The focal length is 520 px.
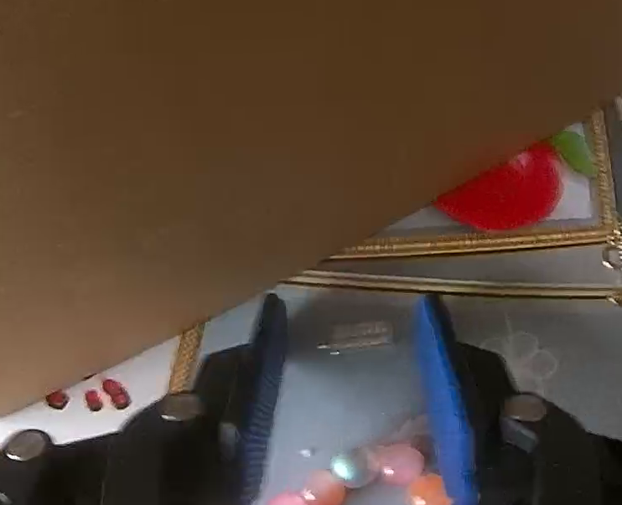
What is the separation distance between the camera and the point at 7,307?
3.38 inches

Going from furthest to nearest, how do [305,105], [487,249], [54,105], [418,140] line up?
[487,249] > [418,140] > [305,105] > [54,105]

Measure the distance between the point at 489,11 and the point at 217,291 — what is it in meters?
0.085

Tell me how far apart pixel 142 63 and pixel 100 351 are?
2.96 inches

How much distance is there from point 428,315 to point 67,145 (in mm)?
77

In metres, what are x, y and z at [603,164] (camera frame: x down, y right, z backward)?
(-0.026, 0.094, -0.145)

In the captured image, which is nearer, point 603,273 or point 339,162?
point 339,162

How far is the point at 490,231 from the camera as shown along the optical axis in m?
0.136

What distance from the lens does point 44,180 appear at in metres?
0.069

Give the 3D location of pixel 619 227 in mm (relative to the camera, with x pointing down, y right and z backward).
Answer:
(-5, 90, -132)

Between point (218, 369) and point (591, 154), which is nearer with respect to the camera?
point (218, 369)

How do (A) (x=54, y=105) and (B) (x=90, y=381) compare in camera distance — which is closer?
(A) (x=54, y=105)

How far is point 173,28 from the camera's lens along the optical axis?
2.39 inches

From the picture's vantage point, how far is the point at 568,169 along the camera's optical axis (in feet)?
0.475

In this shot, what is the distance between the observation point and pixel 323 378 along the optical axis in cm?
11.9

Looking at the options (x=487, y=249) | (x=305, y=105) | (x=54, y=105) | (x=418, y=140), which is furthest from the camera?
(x=487, y=249)

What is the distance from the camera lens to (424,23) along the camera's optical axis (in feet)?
0.270

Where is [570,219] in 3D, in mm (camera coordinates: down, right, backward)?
(-8, 74, -135)

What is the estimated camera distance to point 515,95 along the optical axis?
11.8 centimetres

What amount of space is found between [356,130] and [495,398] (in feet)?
0.183

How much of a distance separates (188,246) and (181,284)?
13 millimetres

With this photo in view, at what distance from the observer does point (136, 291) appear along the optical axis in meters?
0.102

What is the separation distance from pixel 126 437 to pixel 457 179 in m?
0.106
